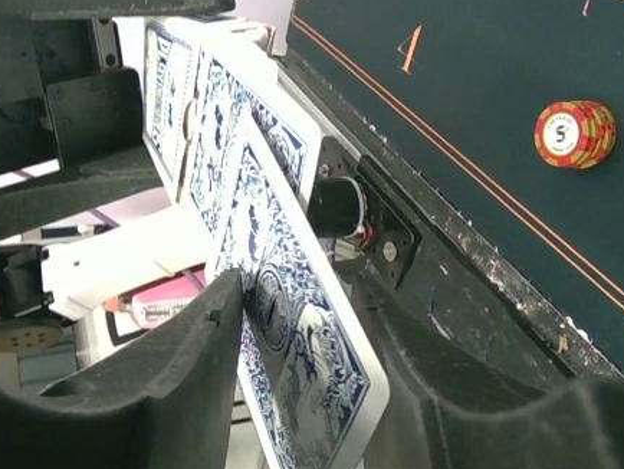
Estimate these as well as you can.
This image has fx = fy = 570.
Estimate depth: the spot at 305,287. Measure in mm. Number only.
123
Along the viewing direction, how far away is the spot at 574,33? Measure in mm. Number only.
356
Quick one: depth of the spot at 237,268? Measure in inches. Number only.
5.7
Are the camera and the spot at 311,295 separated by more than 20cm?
No.
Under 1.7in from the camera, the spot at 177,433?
No.
